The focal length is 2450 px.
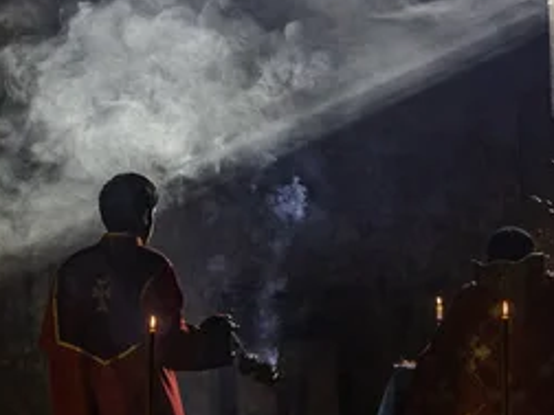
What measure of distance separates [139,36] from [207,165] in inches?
28.4

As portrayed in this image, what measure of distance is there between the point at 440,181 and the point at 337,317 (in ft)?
2.52

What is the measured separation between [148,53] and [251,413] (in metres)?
1.74

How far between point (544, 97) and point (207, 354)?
2802 mm

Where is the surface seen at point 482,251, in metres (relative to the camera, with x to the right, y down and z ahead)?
(0.90, 0.19, 10.78)

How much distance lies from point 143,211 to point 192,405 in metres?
2.36

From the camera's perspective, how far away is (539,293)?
8879 millimetres

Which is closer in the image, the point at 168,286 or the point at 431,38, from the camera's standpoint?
the point at 168,286

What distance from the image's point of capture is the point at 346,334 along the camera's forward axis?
11.0 m

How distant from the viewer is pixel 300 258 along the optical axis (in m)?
11.0

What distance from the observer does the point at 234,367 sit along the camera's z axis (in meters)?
11.0

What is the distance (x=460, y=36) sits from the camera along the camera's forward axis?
10.9 m

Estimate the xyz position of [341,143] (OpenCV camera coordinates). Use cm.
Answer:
(29, -29, 1102)

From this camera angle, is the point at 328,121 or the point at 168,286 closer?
the point at 168,286

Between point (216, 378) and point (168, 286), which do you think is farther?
point (216, 378)

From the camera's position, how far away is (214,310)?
11.0 m

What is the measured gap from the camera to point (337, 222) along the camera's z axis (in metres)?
11.0

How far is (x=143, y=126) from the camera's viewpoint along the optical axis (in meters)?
11.3

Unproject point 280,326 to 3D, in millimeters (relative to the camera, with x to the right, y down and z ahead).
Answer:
(15, 532, 10993)

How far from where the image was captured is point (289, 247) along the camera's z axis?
1104 cm

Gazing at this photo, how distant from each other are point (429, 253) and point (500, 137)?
23.8 inches
